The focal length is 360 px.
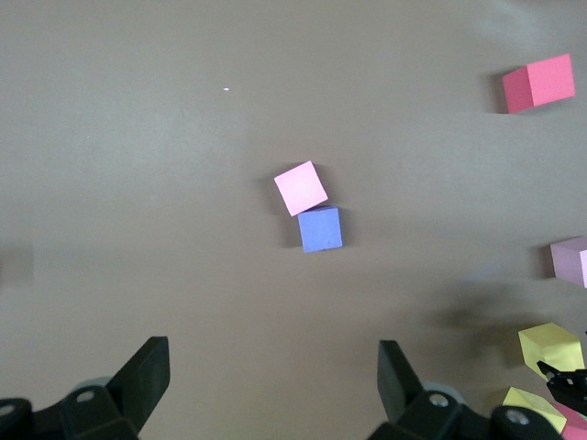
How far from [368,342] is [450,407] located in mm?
542

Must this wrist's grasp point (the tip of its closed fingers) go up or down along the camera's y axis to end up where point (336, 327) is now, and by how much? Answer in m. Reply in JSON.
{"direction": "down", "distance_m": 0.116}

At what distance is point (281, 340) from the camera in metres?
0.613

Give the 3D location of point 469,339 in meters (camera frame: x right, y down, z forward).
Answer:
(0.302, 0.202, 0.616)

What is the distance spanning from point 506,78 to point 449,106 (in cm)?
9.2

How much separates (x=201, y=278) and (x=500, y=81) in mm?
580

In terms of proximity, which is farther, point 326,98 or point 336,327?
point 336,327

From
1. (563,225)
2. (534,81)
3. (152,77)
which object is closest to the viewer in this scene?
(534,81)

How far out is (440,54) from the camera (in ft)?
1.816

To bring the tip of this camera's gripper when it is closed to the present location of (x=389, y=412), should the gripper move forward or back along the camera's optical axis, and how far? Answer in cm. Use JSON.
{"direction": "back", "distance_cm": 3.2}

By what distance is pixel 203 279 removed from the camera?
0.598 m

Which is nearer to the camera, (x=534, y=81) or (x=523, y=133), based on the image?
(x=534, y=81)

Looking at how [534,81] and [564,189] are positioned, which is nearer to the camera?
[534,81]

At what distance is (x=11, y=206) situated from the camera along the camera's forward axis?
0.580 m

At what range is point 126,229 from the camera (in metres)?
0.586

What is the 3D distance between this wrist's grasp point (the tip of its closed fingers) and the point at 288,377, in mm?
502

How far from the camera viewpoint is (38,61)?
55.1 cm

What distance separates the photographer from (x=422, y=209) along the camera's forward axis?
58.5cm

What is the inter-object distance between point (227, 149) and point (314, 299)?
0.937 feet

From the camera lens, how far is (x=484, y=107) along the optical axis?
56.5 centimetres

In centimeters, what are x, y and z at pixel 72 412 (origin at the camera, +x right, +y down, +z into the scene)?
(-6.3, 5.3, 9.9)

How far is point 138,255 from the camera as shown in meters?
0.592

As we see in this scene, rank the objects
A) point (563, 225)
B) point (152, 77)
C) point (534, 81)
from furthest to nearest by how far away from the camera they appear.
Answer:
point (563, 225), point (152, 77), point (534, 81)

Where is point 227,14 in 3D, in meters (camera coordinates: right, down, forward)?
(-0.107, -0.324, 0.544)

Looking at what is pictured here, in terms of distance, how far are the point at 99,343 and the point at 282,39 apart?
1.938 ft

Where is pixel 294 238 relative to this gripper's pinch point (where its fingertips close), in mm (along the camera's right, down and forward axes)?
(8, -38, 426)

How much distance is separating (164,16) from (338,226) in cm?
42.0
